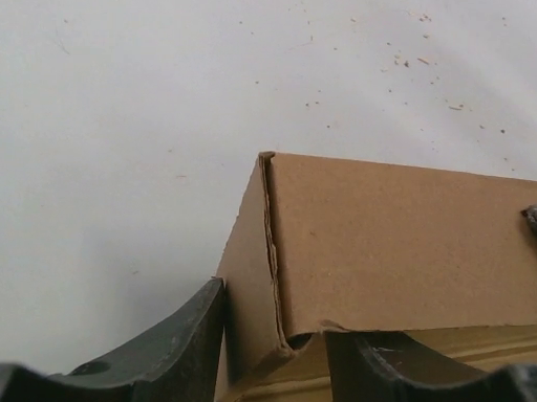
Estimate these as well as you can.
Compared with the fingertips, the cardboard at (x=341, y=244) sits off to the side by 0.017 m to the right.
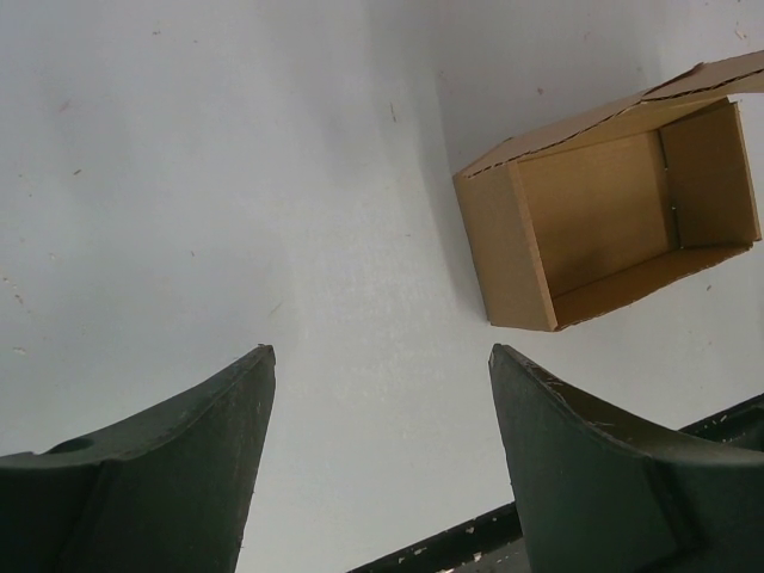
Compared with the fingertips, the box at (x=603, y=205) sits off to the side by 0.147 m to the right.
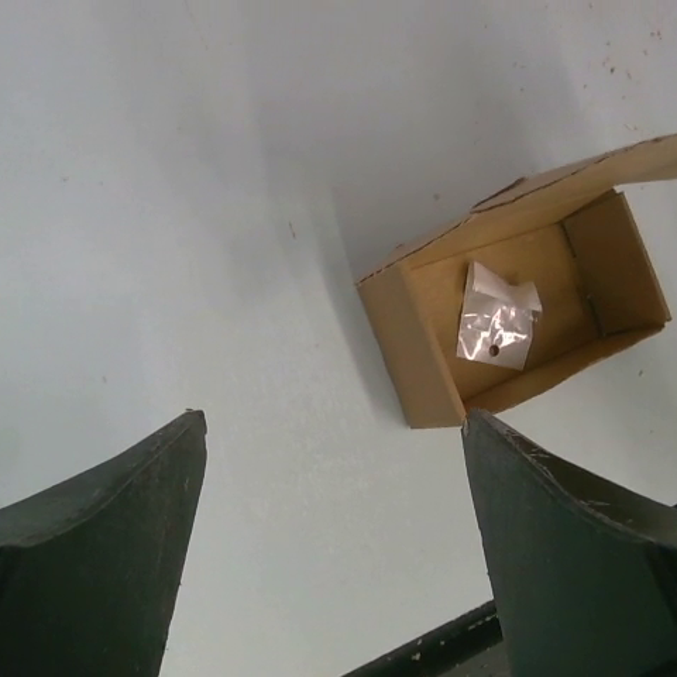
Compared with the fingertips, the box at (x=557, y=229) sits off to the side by 0.159 m to the right.
